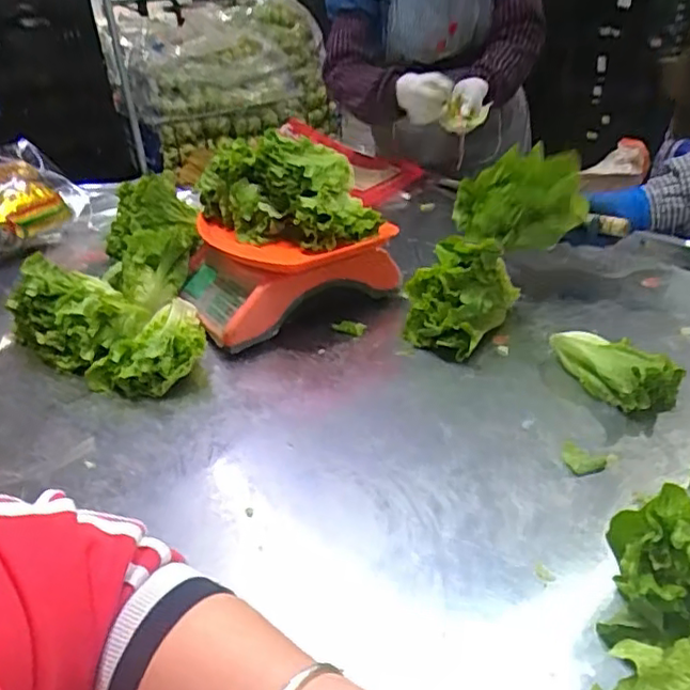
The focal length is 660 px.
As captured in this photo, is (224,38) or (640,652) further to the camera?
(224,38)

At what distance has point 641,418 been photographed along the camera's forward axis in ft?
2.389

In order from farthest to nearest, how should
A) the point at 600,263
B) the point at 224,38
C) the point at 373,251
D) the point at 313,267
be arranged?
1. the point at 224,38
2. the point at 600,263
3. the point at 373,251
4. the point at 313,267

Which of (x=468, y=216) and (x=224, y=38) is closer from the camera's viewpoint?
(x=468, y=216)

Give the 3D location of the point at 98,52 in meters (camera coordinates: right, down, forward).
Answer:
(-0.793, -0.941, 2.128)

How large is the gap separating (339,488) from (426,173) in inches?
42.03

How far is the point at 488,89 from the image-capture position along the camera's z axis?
135.9 cm

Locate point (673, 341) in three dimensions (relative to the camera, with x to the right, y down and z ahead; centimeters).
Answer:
(44.0, -0.5, 88.4)

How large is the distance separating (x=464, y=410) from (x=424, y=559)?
0.237m

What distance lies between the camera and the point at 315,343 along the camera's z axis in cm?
93.6

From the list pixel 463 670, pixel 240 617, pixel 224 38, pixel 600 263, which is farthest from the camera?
pixel 224 38

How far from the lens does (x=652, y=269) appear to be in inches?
43.04

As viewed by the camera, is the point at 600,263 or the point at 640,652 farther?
the point at 600,263

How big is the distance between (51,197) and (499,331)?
99.0cm

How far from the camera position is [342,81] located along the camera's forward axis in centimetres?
147.1

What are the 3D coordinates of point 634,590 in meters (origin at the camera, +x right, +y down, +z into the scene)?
(0.208, 0.175, 0.473)

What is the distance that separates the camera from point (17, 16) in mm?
2161

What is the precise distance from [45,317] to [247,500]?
0.469 m

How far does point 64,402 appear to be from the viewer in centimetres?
85.1

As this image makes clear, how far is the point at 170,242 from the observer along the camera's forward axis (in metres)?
1.032

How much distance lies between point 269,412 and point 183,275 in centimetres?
33.6

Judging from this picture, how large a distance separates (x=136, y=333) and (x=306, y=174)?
321mm

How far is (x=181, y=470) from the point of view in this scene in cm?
73.0
